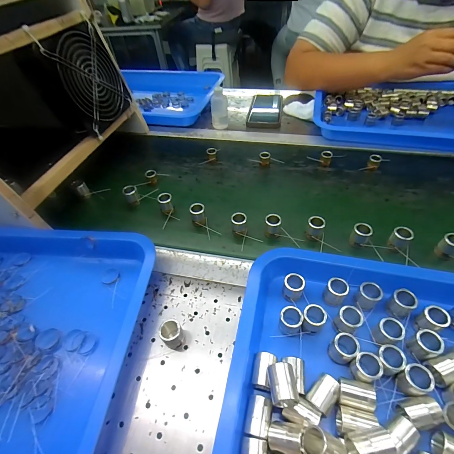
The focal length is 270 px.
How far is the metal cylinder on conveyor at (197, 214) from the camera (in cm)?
41.4
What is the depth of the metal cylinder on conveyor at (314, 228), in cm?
38.4
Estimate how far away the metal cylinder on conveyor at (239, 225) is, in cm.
39.5
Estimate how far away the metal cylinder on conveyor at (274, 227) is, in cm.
39.0
